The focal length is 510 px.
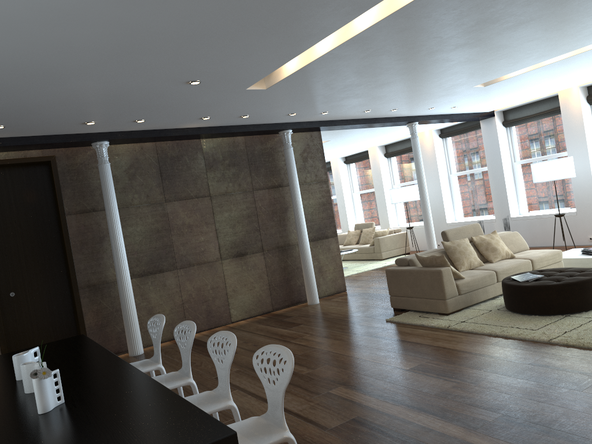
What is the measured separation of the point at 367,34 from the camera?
14.9 ft

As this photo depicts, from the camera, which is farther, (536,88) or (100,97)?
(536,88)

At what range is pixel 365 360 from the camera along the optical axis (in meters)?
5.04

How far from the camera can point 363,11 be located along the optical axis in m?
3.96

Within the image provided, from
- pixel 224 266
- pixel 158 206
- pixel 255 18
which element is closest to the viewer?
pixel 255 18

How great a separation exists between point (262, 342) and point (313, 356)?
117 centimetres

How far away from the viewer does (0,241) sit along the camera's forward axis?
6.60 m

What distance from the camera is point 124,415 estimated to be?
7.96 ft

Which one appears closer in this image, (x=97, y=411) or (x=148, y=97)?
(x=97, y=411)

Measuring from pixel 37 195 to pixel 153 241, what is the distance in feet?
5.35

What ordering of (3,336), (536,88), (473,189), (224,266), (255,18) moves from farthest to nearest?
(473,189) > (536,88) > (224,266) > (3,336) > (255,18)

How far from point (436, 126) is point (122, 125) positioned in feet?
26.1

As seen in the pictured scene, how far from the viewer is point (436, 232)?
13012 millimetres

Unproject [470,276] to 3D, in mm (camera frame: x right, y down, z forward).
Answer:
(2229, 689, 6534)

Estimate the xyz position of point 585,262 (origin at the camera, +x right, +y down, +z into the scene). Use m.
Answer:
(4.28, 0.60, 7.58)

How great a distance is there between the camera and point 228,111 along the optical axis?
22.1 ft

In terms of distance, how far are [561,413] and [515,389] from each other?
488 mm

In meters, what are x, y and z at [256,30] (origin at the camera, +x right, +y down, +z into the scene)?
(-0.31, -1.49, 3.99)

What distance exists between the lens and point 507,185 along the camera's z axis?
11.2m

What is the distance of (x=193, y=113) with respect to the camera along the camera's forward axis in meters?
6.51

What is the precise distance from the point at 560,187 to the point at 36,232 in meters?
9.62

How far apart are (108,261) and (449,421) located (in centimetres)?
518

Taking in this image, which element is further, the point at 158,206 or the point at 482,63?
the point at 158,206
